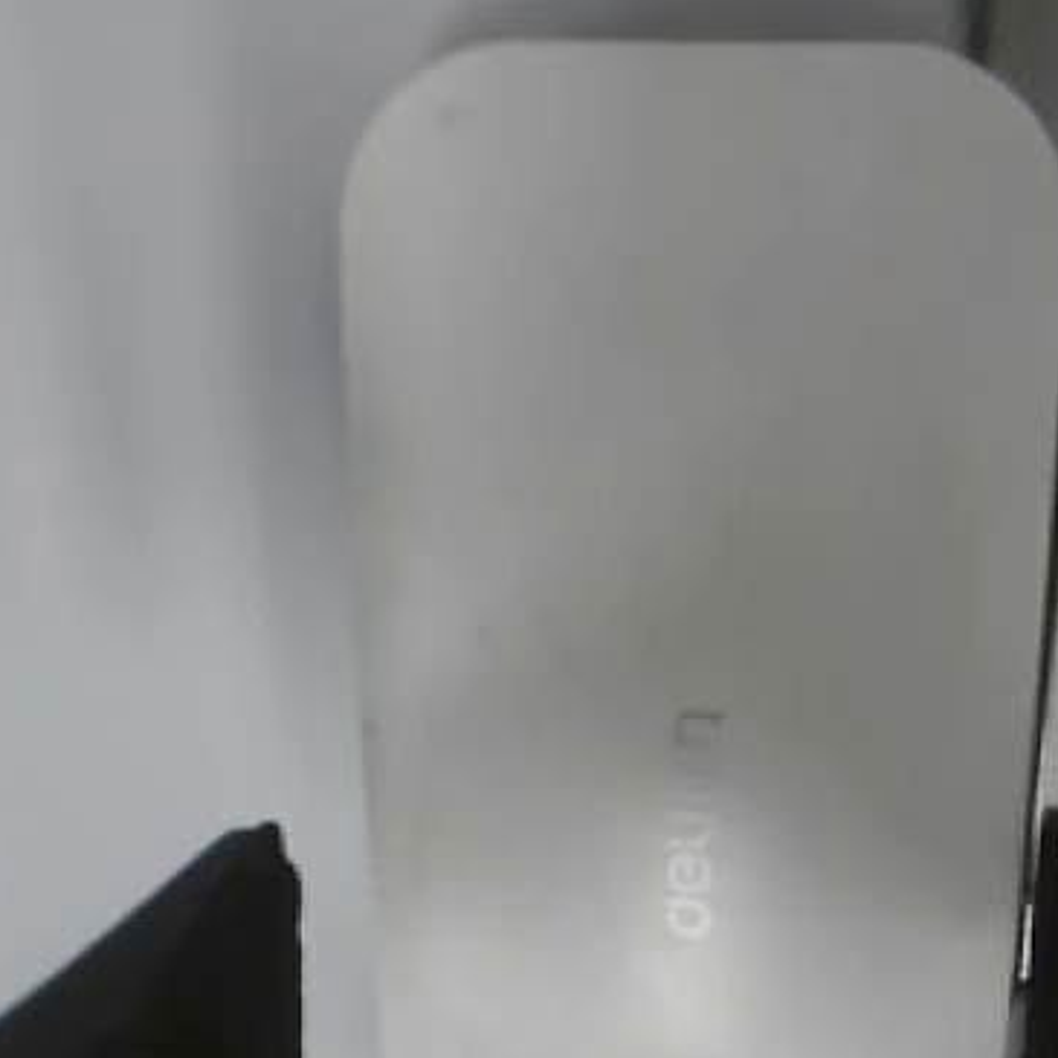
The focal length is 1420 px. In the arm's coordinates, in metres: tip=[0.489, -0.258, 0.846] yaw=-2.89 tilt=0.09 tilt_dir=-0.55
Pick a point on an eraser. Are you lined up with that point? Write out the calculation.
Eraser: at (708, 676)
Spot straight below the gripper: (661, 851)
Offset right in the picture ≈ 0.004 m
Offset up in the picture ≈ 0.017 m
Picture right, in the arm's axes = (cos(yaw), sin(yaw)) = (cos(-2.89), sin(-2.89)) = (-0.969, -0.249)
Picture up, in the arm's axes = (-sin(yaw), cos(yaw)) = (0.249, -0.969)
Move = offset right * picture right + offset up * picture up = 0.004 * (-0.969, -0.249) + 0.017 * (0.249, -0.969) = (0.000, -0.017) m
New position = tip + move = (0.489, -0.258) + (0.000, -0.017) = (0.489, -0.275) m
Length of the move = sqrt(0.000^2 + (-0.017)^2) = 0.017 m
Lined up (within 0.02 m)? 0.017 < 0.02, so yes
